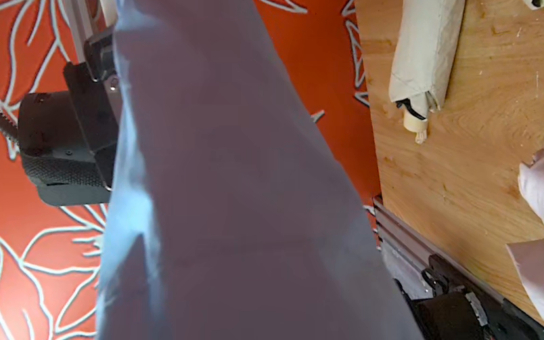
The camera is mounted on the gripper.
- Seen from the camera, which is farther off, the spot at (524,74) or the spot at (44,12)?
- The spot at (44,12)
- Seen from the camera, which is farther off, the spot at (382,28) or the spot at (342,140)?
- The spot at (342,140)
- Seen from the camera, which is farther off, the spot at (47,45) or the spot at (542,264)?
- The spot at (47,45)
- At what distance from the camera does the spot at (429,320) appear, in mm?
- About 514 millimetres
